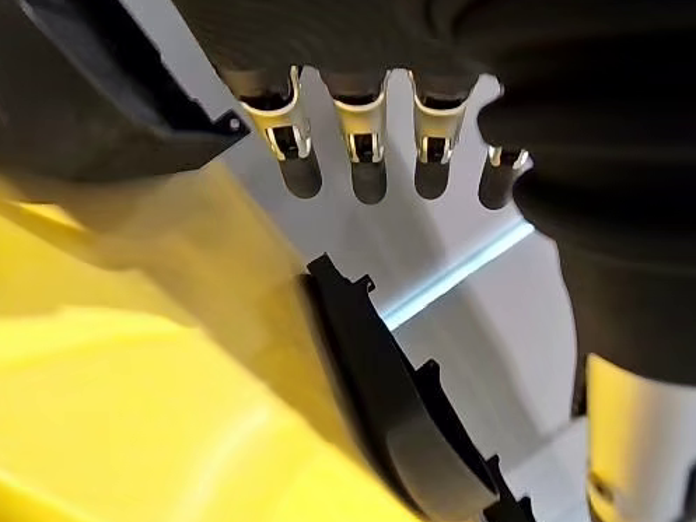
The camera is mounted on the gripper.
<question>At what distance from the camera does the spot at pixel (30, 326) appear, in inches?</question>
<answer>~5.5 in</answer>
<question>Depth estimate for the spot at pixel (439, 0), please. Give it in inches.</question>
<answer>~2.6 in</answer>
<question>the depth at the spot at pixel (16, 304), in inches?</question>
<answer>~5.6 in</answer>
<question>How distant is the spot at pixel (224, 44) from the spot at pixel (16, 304), in inches?</question>
<answer>~4.2 in</answer>
<question>How far away does the spot at pixel (671, 354) sit from the point where this was shot, in inches?</question>
<answer>~2.4 in</answer>
<question>From the camera, how far is the spot at pixel (224, 44), in inches?</question>
<answer>~3.6 in</answer>
<question>How far from the camera would you say the spot at pixel (640, 294) is, in inches?</question>
<answer>~2.5 in</answer>
<question>depth of the spot at pixel (16, 279)
Give it in inches.</question>
<answer>~5.7 in</answer>
